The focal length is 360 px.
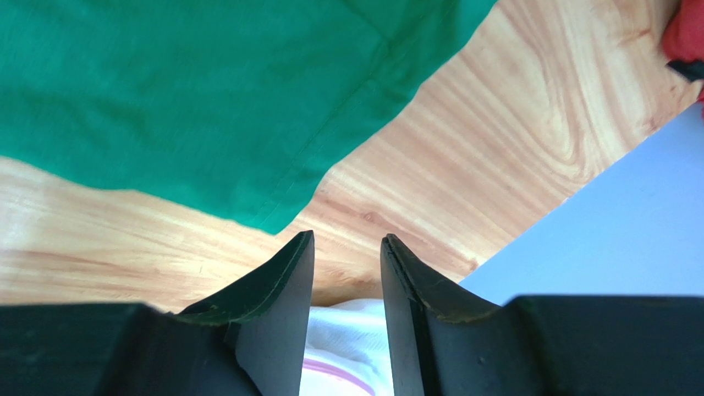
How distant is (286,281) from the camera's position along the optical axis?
0.296 ft

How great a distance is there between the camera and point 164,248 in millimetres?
185

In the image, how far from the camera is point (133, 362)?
31mm

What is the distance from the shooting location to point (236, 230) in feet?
0.632

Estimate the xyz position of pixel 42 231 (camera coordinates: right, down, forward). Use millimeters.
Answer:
(-136, 15, 156)

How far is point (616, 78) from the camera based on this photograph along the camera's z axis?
203 millimetres

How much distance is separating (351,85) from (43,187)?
0.437 ft

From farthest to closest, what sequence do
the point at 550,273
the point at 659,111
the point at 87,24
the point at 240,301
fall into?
the point at 550,273, the point at 659,111, the point at 87,24, the point at 240,301

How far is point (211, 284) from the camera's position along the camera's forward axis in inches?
8.52

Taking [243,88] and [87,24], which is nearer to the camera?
[87,24]

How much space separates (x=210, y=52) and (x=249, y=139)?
0.040m

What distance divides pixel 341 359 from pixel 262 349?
19.9 cm

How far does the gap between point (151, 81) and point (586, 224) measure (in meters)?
0.346

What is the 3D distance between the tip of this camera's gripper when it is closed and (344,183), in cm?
5.0

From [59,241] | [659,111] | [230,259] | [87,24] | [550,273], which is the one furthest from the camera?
[550,273]

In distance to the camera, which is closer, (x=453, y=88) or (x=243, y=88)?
(x=243, y=88)

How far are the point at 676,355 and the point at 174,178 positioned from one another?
0.165m

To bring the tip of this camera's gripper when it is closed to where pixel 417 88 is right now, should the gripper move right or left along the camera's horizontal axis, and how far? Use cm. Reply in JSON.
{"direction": "right", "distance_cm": 3.3}

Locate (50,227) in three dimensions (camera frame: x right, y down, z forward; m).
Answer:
(-0.132, 0.014, 0.156)

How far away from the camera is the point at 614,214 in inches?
12.08

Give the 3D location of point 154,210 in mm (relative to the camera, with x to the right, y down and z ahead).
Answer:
(-91, 6, 167)

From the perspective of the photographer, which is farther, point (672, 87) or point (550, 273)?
point (550, 273)

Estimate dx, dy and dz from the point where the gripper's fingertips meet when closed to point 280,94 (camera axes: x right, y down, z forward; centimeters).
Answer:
(-2.7, -5.9, -0.3)

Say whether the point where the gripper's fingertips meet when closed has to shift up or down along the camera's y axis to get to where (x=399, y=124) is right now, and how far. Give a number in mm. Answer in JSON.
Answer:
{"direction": "up", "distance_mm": 53}

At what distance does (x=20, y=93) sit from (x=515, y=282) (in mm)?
375

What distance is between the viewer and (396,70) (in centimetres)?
15.4

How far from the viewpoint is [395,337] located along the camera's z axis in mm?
91
